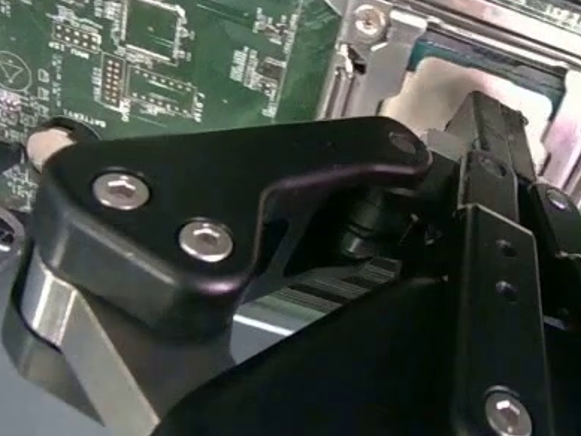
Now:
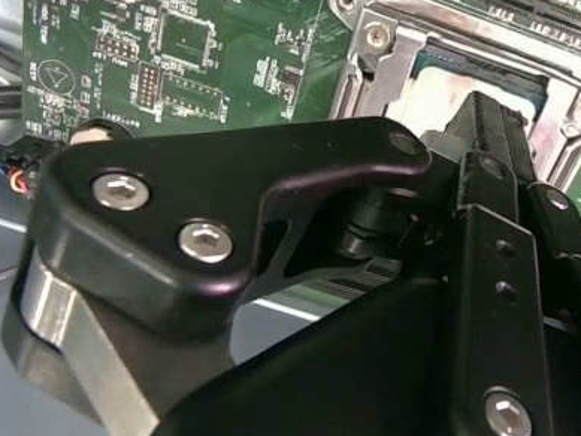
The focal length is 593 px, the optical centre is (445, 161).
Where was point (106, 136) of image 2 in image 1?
[67, 138]
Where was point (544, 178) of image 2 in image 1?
[555, 181]
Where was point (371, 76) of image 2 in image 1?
[362, 69]
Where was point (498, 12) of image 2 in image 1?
out of view
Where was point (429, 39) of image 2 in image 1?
[429, 25]
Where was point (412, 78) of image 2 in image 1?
[410, 70]
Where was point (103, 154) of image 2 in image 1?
on the gripper
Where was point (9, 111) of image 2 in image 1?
out of view
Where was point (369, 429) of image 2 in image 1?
on the gripper
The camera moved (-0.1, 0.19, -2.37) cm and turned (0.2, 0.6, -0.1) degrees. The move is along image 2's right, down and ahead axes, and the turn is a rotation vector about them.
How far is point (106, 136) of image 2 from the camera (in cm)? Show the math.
In image 1: (67, 138)
Lens distortion: small
With the camera's turn undone = (67, 138) rotated by (-0.2, -0.6, 0.1) degrees = (58, 139)
Parallax in x = 58 - 106 = -48 px
Pixels from centre = 58 - 445 = -387 px
Depth = (focal length × move right - pixels from centre × move ahead) / parallax = (593 × (-0.1) - (-387) × (-2.37)) / (-48) = (-59.3 - 917.19) / (-48) = -976.49 / (-48) = 20.3 cm
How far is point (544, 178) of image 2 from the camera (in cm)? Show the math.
In image 1: (555, 181)
Lens distortion: small
With the camera's turn undone = (555, 181) rotated by (-0.2, -0.6, 0.1) degrees = (549, 183)
Parallax in x = 549 - 544 = 5 px, too small to triangulate
Depth ≈ 20.0 cm
